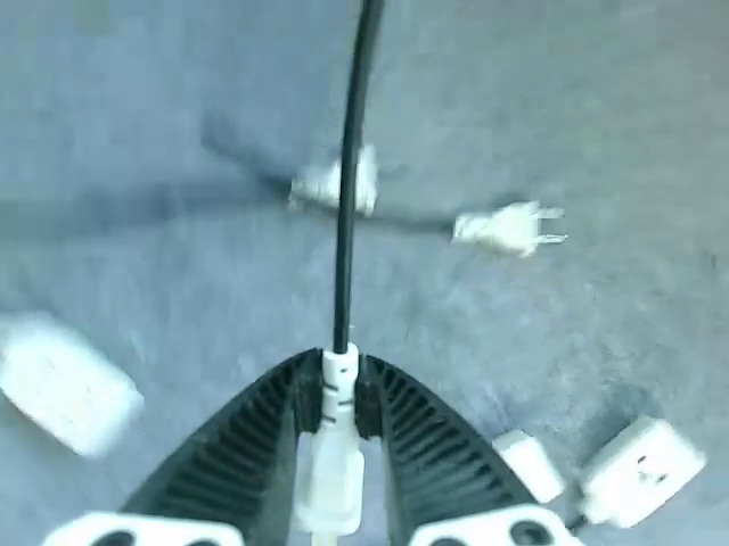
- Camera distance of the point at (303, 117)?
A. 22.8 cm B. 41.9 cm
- A
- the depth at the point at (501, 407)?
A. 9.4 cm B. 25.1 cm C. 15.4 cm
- B
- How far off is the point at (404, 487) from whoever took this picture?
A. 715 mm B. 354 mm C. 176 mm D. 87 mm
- D
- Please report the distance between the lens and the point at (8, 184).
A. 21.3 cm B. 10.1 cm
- A
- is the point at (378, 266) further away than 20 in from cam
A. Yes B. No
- B
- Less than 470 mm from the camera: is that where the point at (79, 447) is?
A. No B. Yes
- B
